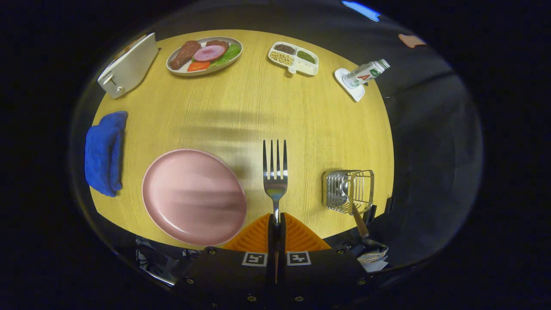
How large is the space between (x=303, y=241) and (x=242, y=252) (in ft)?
0.150

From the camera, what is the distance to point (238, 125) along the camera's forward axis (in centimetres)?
26.7

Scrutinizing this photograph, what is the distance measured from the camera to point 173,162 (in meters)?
0.202

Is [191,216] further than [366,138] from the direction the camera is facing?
No

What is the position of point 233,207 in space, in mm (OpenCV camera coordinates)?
(-87, 110, 238)

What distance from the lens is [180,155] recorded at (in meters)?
0.204

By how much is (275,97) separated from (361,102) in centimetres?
34.0

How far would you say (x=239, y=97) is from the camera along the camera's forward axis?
270mm

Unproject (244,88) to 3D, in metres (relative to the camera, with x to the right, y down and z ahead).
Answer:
(-0.080, -0.182, 0.275)

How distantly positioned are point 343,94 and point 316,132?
21.7cm

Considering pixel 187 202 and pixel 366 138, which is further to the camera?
pixel 366 138

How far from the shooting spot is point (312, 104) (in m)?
0.330

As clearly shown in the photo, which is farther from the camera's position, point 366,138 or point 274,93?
point 366,138

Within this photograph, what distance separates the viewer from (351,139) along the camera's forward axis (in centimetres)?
36.9

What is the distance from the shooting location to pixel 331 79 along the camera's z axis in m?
0.368

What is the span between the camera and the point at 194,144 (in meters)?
0.234

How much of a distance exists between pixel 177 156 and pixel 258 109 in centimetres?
20.2

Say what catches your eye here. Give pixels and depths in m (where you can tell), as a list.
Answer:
- wooden table (258, 107): 0.283 m
- wire cutlery holder (349, 191)
- fork (276, 187): 0.134 m
- pink plate (193, 196): 0.217 m
